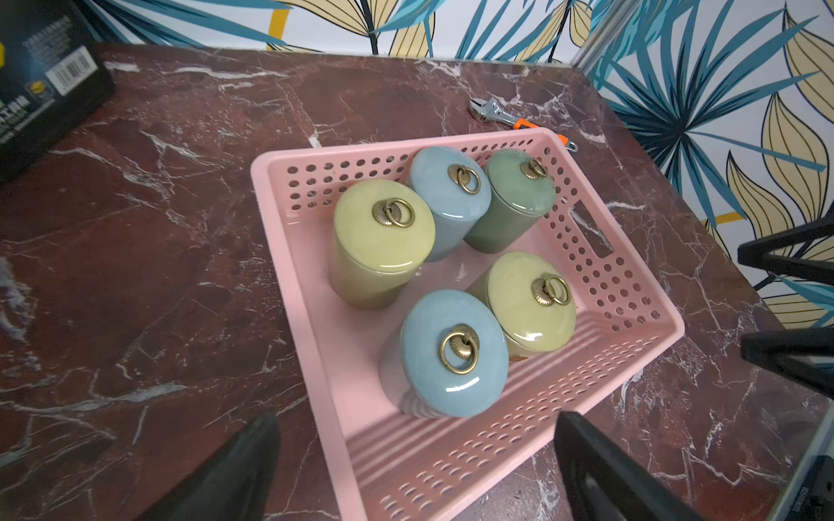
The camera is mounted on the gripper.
required vertical TCP shift to the yellow-green canister located at (383, 223), wrist frame = up: 0.6 inches
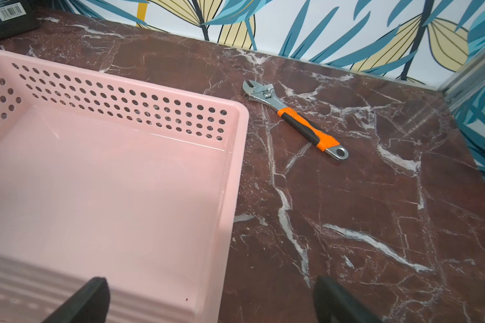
required vertical TCP shift to the orange-handled wrench located at (258, 92), wrist frame = up: 0.8 inches
